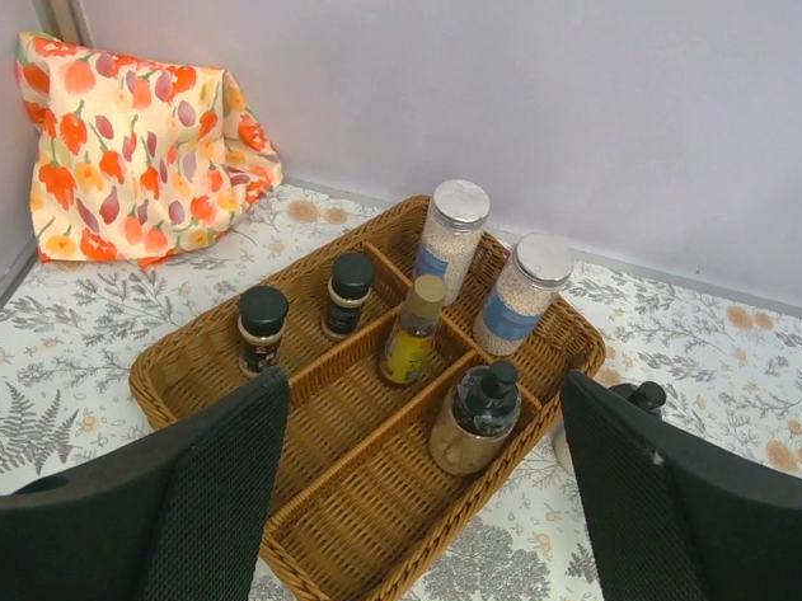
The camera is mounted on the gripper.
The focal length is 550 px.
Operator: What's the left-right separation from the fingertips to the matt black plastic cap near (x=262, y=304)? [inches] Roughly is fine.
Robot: 6 in left
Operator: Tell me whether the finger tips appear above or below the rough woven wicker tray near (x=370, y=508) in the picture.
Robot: above
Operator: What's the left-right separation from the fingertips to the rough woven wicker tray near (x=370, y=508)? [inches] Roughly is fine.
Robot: 2 in left
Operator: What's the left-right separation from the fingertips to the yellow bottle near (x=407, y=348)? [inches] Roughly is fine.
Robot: 1 in left
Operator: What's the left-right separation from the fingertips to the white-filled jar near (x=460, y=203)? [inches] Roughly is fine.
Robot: 1 in right
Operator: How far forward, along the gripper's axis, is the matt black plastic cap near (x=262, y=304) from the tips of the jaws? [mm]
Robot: approx. 220 mm
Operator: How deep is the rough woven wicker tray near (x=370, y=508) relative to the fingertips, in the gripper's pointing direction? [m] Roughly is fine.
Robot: approx. 0.10 m
